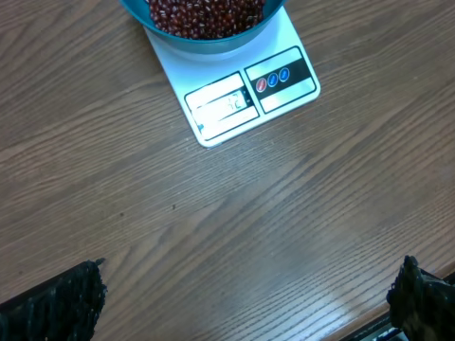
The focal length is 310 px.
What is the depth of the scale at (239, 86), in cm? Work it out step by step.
Real span ≈ 15.3 cm
Edge pixels: (173, 90), (297, 33)
Span in pixels = √((297 − 173)² + (90 − 33)²) = 136 px
Distance from the camera = focal length × real span / span in pixels = 310 × 15.3 / 136 = 34.9 cm
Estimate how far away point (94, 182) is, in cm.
34.2
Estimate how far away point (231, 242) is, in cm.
34.7
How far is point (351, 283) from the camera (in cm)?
35.2
